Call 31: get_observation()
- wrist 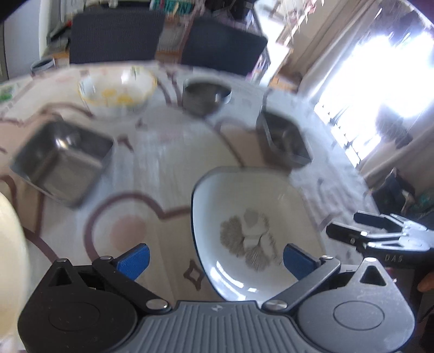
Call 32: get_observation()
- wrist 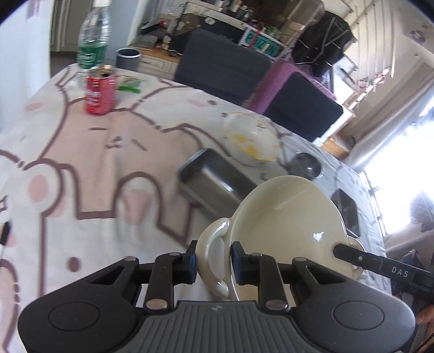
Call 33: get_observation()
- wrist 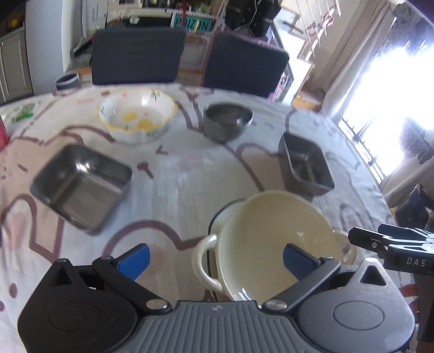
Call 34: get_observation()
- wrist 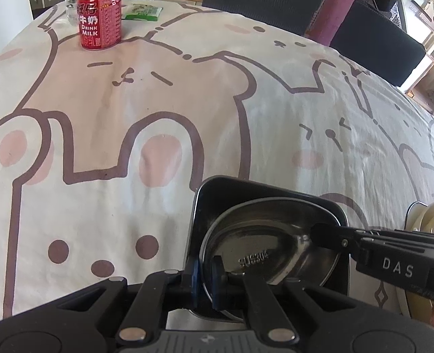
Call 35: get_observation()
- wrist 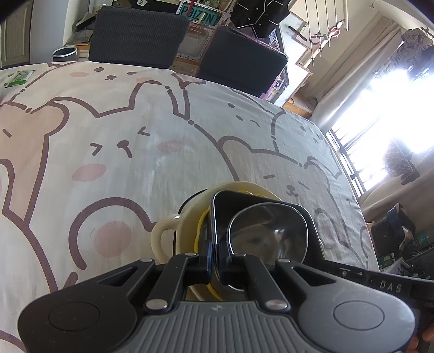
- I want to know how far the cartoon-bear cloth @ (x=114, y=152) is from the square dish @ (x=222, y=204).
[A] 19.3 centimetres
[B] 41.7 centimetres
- A
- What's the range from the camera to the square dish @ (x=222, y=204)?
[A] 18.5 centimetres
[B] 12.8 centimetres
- A
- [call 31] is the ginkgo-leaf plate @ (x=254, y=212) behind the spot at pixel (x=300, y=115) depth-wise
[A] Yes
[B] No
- B
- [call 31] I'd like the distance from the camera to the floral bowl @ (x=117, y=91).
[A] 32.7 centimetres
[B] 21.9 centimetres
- A
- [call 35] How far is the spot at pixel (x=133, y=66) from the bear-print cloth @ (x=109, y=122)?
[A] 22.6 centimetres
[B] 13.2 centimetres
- A
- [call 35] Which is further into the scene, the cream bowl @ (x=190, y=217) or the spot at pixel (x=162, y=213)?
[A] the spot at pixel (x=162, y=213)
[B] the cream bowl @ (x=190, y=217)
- A
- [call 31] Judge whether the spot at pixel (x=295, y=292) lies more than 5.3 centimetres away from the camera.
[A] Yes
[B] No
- A
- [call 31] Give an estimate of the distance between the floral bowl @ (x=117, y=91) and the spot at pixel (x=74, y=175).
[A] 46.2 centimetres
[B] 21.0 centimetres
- B
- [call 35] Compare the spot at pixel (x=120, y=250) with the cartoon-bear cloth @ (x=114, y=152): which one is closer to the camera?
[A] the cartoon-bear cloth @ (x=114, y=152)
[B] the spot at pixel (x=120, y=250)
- B
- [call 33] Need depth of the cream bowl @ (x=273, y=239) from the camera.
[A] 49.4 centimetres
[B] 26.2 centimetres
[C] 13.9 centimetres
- B
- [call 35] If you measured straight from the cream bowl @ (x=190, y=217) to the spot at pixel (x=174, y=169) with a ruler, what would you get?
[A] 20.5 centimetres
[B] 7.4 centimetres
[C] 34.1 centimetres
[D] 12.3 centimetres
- D
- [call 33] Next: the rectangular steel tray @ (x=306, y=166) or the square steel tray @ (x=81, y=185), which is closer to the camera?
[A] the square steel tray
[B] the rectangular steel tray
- A
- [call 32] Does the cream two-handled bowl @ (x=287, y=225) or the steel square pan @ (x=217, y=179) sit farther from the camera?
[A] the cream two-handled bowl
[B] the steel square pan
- B
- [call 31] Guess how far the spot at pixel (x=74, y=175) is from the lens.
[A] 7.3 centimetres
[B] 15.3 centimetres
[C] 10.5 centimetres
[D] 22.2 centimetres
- D
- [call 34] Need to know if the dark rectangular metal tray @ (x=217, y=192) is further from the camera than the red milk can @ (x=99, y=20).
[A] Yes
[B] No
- B
